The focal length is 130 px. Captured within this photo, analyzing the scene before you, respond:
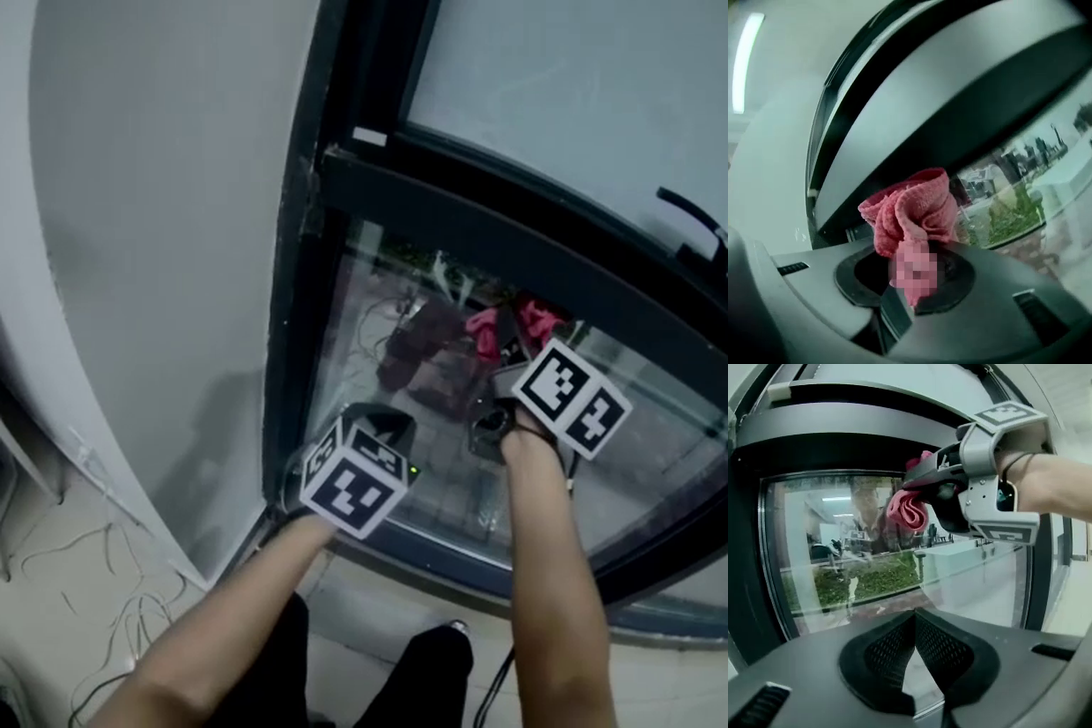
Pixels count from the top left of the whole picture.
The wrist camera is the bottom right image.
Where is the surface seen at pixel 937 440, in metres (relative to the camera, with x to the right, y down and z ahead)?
(0.046, -0.179, 0.186)

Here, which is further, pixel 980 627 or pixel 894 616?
pixel 894 616

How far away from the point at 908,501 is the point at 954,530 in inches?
3.29

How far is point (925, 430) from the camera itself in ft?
0.58

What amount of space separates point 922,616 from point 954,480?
0.478ft

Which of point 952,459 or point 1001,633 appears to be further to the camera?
point 952,459

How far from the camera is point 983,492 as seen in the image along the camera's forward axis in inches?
3.68

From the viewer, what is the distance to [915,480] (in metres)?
0.17

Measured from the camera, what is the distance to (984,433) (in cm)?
8.3

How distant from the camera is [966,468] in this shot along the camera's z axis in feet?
0.33

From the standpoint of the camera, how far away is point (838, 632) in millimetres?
63

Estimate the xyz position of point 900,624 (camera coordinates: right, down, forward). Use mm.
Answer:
(-7, 53, 82)

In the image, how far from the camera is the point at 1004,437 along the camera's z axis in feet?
0.28

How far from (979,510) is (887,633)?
0.352ft

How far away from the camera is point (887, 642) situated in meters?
0.07

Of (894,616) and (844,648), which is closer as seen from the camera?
(844,648)

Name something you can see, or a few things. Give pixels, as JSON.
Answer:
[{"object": "glass", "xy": [840, 550]}]

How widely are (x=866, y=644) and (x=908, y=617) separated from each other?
43 millimetres
